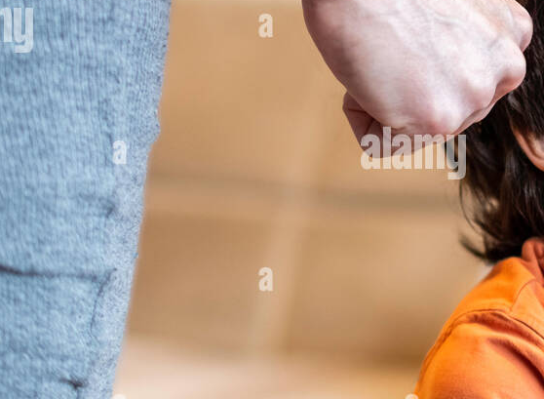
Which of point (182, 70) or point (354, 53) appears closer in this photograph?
point (354, 53)

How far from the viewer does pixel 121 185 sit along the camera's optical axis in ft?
2.08

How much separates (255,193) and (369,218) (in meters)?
0.31

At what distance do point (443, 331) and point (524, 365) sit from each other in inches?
3.7

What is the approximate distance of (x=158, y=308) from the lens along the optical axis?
3052 millimetres

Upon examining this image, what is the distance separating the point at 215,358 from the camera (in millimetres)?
2991

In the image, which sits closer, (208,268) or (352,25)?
(352,25)

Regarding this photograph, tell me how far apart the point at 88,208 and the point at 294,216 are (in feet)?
8.05

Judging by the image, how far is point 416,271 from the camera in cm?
279

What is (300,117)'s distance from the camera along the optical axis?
124 inches

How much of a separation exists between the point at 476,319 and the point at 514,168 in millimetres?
157

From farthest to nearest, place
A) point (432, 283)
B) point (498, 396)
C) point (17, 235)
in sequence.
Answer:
point (432, 283)
point (498, 396)
point (17, 235)

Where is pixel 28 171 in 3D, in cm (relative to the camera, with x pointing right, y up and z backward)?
(-11, 1, -60)

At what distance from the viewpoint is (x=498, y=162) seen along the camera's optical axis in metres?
1.00

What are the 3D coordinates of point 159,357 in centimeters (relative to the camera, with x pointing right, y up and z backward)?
(-25, -36, -293)

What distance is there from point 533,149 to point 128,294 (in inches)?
15.0

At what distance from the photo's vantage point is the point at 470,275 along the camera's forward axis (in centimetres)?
274

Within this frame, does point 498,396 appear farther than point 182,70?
No

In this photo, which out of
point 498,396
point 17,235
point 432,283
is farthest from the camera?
point 432,283

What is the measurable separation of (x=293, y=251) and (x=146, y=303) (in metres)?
0.37

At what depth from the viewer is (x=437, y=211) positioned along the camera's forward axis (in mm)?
2869

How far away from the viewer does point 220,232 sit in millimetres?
3057

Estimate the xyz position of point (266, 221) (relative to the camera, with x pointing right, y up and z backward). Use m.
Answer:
(-0.01, -0.05, -3.06)
